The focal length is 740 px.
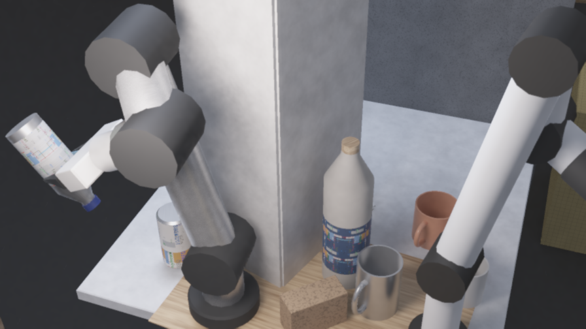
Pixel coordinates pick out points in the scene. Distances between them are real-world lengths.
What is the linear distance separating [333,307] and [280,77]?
42.5 cm

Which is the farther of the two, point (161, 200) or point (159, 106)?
point (161, 200)

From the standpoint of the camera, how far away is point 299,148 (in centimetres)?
124.8

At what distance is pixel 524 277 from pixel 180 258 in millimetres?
1593

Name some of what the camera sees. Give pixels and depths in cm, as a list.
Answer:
- box (314, 305): 126.1 cm
- can (172, 236): 137.8 cm
- mug (429, 225): 143.5 cm
- bottle (47, 155): 122.0 cm

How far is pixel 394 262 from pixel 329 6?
47.2cm

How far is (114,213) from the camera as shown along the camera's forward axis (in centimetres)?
290.4

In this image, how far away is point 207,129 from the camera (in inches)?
50.41

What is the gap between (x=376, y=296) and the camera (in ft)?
4.227

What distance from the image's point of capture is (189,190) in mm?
1163

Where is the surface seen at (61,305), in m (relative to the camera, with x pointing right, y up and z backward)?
(-0.791, -0.484, -2.524)

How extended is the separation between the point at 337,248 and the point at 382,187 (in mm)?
339

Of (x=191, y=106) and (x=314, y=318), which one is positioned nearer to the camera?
(x=191, y=106)

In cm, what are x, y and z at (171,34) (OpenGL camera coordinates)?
(-17.7, 19.0, -107.9)

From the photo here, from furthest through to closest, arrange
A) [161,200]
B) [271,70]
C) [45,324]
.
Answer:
[45,324] > [161,200] > [271,70]

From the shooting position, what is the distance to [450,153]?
5.665ft

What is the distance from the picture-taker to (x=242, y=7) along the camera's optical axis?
3.534ft

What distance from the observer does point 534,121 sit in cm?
91.9
